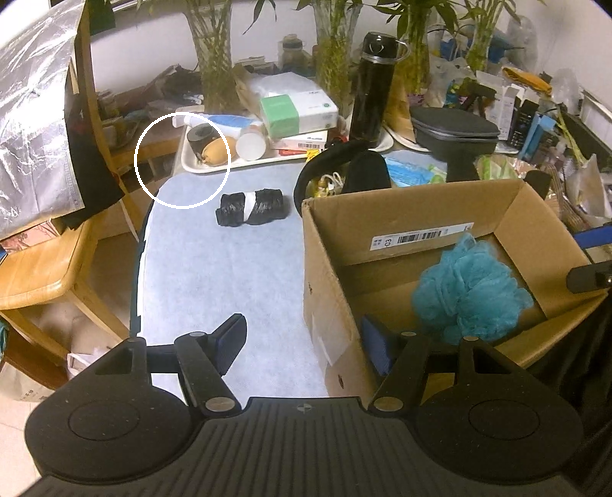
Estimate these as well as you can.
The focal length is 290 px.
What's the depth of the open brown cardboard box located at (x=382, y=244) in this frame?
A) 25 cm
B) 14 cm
A)
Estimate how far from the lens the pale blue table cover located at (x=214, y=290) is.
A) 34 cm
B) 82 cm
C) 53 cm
A)
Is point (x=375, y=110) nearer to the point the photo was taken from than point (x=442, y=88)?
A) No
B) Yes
B)
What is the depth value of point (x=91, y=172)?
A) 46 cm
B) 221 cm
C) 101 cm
A)
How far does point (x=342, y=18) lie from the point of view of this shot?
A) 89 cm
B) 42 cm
B)
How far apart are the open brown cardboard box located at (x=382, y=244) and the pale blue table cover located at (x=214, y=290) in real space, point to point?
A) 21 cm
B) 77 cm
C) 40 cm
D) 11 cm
A)
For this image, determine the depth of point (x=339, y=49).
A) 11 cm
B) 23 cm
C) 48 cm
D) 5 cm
C)
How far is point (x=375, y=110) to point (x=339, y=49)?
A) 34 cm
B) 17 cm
B)
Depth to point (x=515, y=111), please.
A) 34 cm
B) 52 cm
B)
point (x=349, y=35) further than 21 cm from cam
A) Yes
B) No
A)
